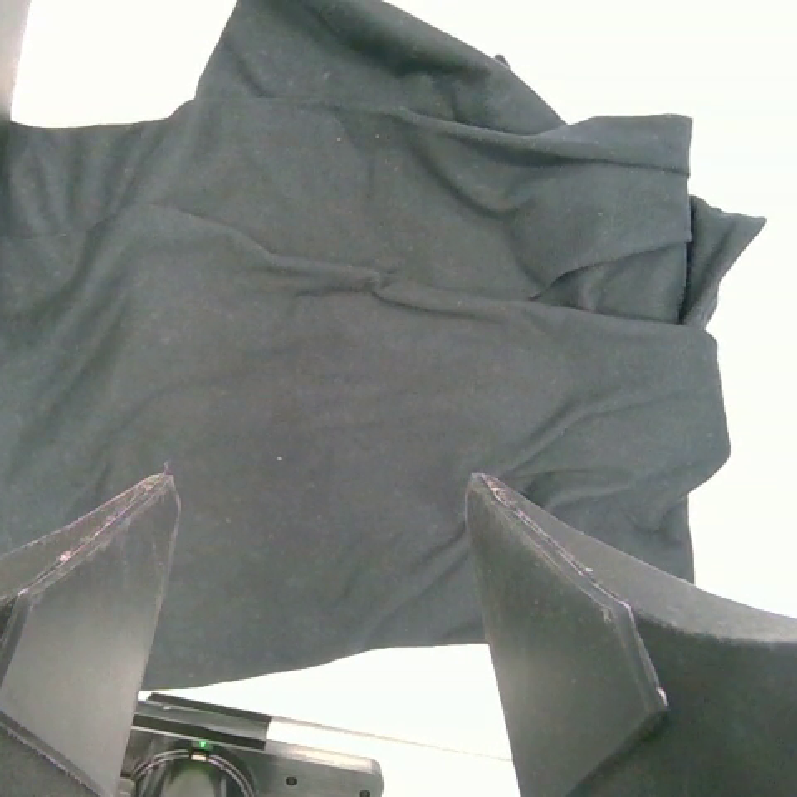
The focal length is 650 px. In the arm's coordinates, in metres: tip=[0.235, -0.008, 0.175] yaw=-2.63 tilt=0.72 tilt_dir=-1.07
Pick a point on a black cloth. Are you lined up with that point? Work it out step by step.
Black cloth: at (337, 289)
Going straight down, the gripper lands at: (320, 398)
Error right in the image ≈ 0.008 m
Error up in the image ≈ 0.048 m
Image right, in the arm's axes = (cos(yaw), sin(yaw)) = (cos(-2.63), sin(-2.63)) = (-0.872, -0.490)
Image up, in the arm's axes = (-sin(yaw), cos(yaw)) = (0.490, -0.872)
Move = error right * image right + error up * image up = 0.008 * (-0.872, -0.490) + 0.048 * (0.490, -0.872) = (0.017, -0.046) m
New position = tip + move = (0.235, -0.008) + (0.017, -0.046) = (0.252, -0.054) m
Distance to move = sqrt(0.017^2 + (-0.046)^2) = 0.049 m
Lined up (within 0.02 m)? 0.049 >= 0.02, so no
